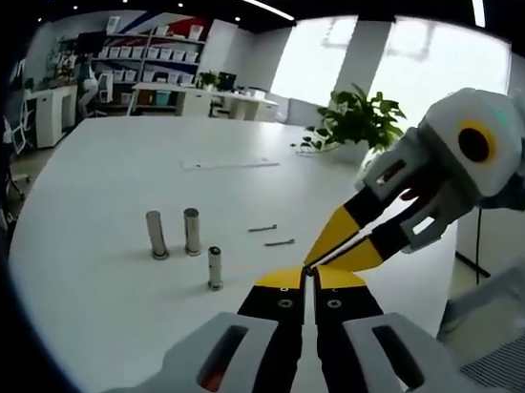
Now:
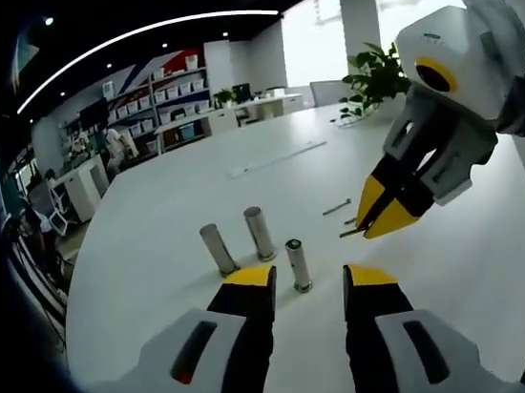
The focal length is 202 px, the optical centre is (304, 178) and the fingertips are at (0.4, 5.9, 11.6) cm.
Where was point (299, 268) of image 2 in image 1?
[215, 271]
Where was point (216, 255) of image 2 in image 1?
[153, 238]
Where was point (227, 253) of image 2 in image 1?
[162, 239]
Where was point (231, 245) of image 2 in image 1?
[166, 233]
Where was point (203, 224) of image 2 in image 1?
[150, 209]
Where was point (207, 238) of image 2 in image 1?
[150, 223]
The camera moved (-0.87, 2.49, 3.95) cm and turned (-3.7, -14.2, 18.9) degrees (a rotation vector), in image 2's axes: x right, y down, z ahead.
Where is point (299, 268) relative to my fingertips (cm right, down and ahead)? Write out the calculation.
Match in image 1: (215, 271)
Lens distortion: too large to triangulate
Depth ≈ 16.1 cm
Right of the camera ≈ -0.4 cm
Down from the camera ≈ 7.8 cm
Offset = (right, down, depth) - fingertips = (-0.4, 7.8, 16.1) - (0.4, 5.9, 11.6) = (-0.8, 1.9, 4.5) cm
Between the fingers? no
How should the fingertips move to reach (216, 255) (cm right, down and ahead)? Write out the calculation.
Match in image 1: (153, 238)
Lens distortion: too large to triangulate
Depth ≈ 18.2 cm
Right of the camera ≈ -9.1 cm
Down from the camera ≈ 7.9 cm
Offset = (right, down, depth) - fingertips = (-9.1, 7.9, 18.2) - (0.4, 5.9, 11.6) = (-9.5, 2.0, 6.6) cm
Between the fingers? no
